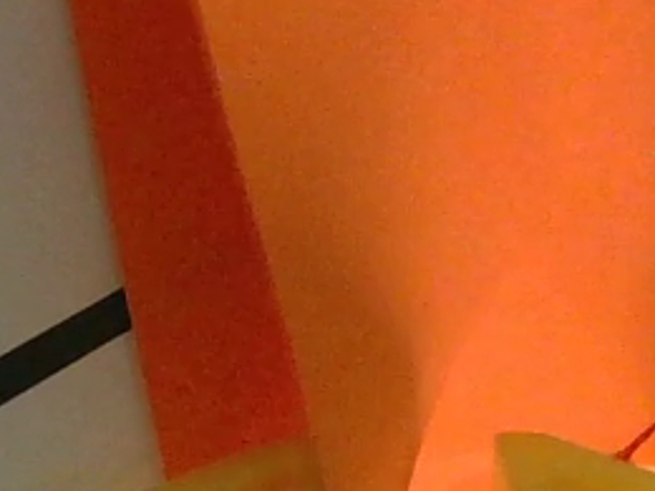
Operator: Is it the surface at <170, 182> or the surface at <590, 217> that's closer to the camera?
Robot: The surface at <170, 182>
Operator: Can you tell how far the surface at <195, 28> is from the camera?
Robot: About 82 mm
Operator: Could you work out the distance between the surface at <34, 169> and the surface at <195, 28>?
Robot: About 17 mm
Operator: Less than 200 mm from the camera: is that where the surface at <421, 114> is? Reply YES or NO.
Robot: YES
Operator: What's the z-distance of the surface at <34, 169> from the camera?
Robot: About 79 mm
